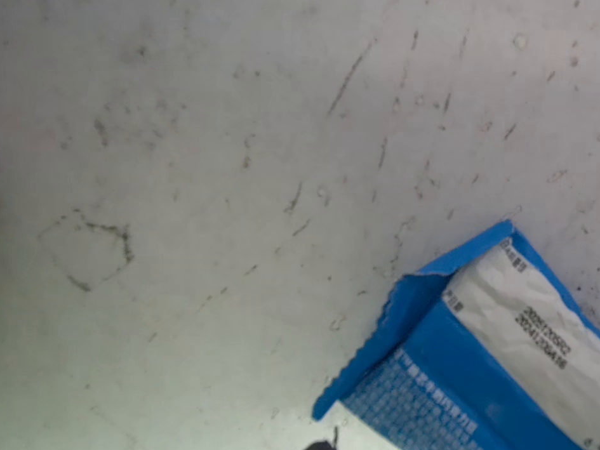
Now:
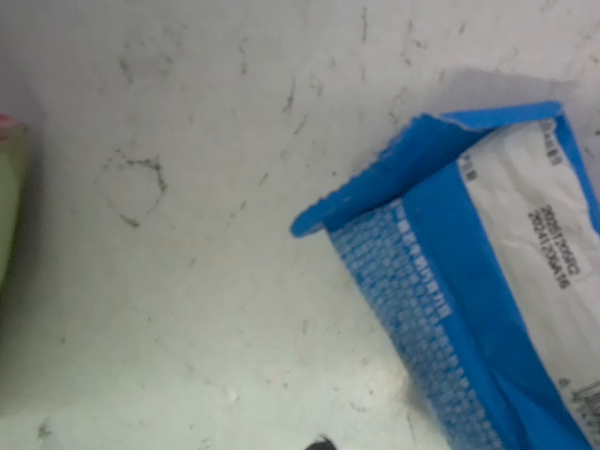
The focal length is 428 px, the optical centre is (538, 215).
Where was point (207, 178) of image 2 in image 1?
[185, 258]
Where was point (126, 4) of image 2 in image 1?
[114, 66]
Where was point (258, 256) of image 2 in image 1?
[232, 341]
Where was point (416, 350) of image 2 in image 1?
moved
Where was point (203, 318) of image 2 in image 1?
[156, 392]
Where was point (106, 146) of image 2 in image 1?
[61, 203]
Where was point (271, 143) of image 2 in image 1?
[265, 239]
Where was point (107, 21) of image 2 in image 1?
[86, 77]
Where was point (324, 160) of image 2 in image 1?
[321, 264]
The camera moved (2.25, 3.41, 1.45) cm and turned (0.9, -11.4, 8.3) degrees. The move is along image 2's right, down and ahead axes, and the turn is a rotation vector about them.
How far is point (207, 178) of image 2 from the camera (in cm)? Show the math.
Same point in image 1: (185, 258)
Lens distortion: small
Corrected for the turn = (185, 258) rotated by (-0.9, 11.4, -8.3) degrees = (317, 298)
Parallax in y = 298 − 178 = 120 px
Pixels from centre = 298 − 215 = 83 px
Depth = (focal length × move down − pixels from centre × move ahead) ÷ parallax = (428 × 3.41 − 83 × 1.45) ÷ 120 = (1459.48 − 120.35) ÷ 120 = 1339.13 ÷ 120 = 11.2 cm
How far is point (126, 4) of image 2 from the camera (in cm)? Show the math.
Same point in image 1: (114, 66)
Lens distortion: small, but non-square pixels can throw off triangulation
Estimated depth ≈ 11.6 cm
